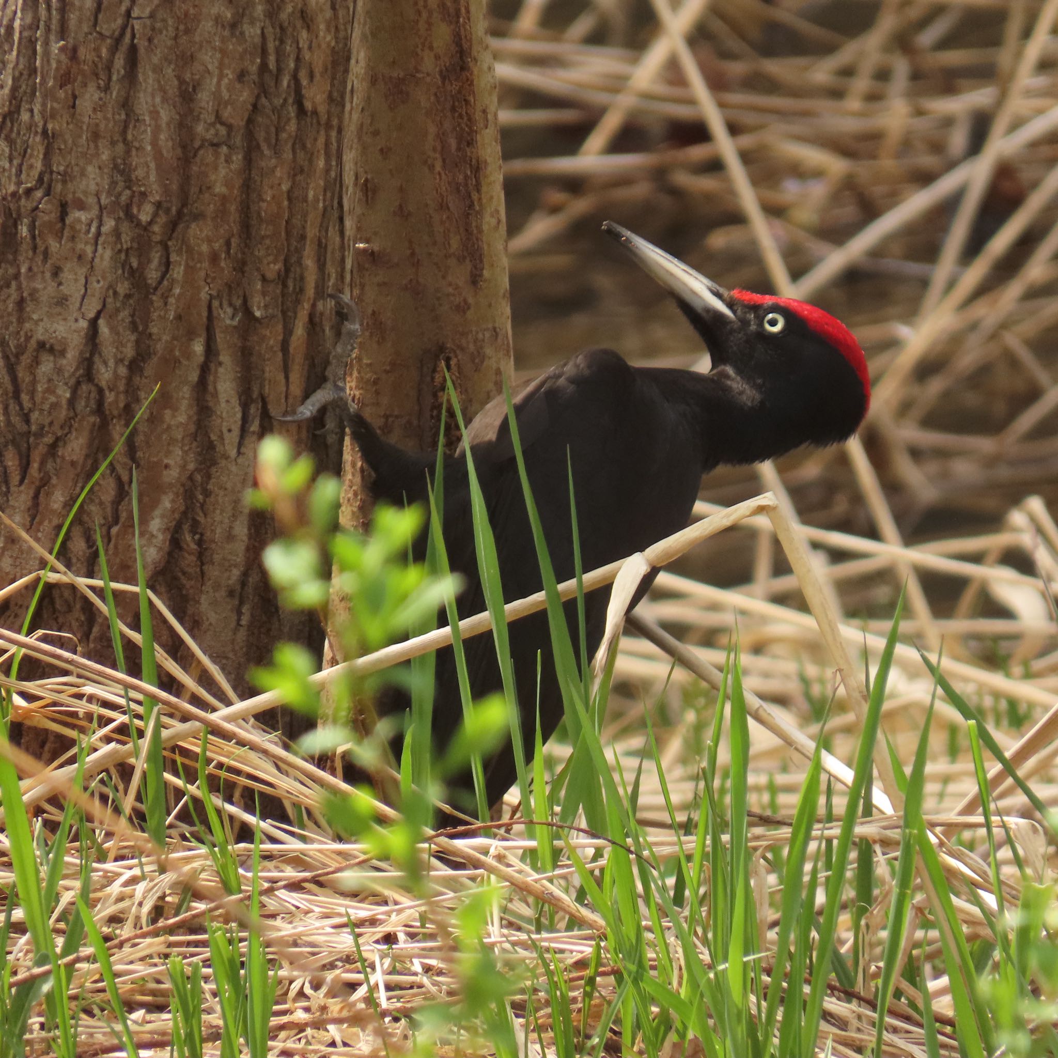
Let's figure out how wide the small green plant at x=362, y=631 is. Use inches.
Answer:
2.5 in
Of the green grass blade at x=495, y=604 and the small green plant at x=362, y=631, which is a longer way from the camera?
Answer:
the green grass blade
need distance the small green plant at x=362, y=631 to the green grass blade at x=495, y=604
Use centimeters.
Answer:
17.9 cm
